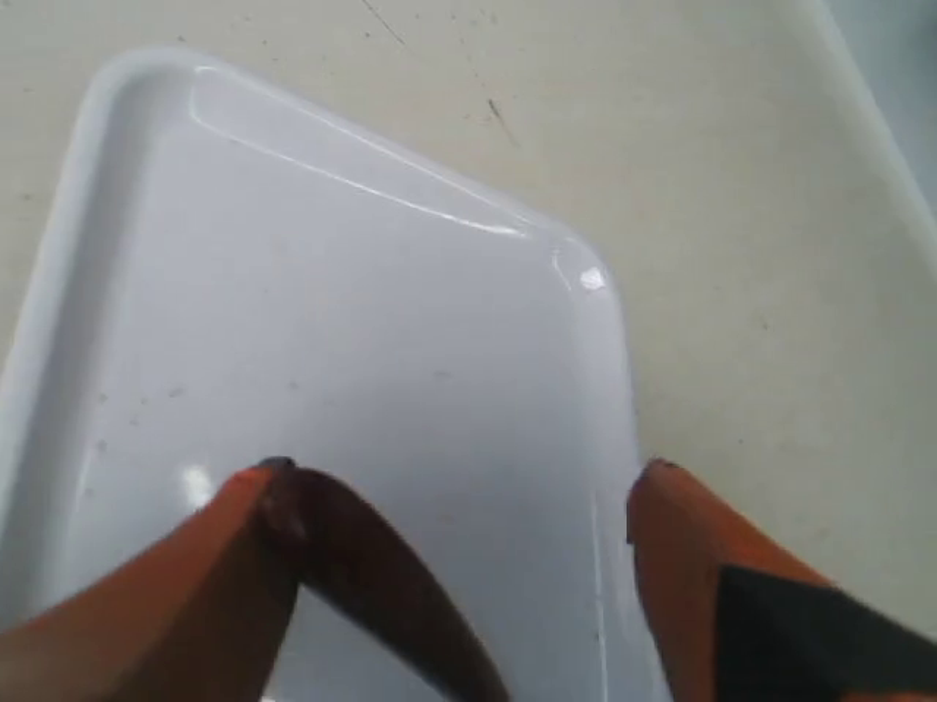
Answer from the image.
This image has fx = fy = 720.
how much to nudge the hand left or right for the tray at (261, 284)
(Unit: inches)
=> 2 in to the left.
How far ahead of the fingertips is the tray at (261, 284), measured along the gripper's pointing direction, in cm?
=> That'd be 8 cm.
